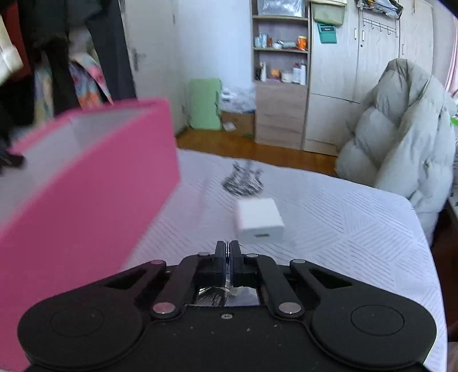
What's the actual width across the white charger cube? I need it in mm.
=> Roughly 43 mm
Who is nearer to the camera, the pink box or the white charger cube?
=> The pink box
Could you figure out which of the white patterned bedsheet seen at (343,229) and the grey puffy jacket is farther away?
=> The grey puffy jacket
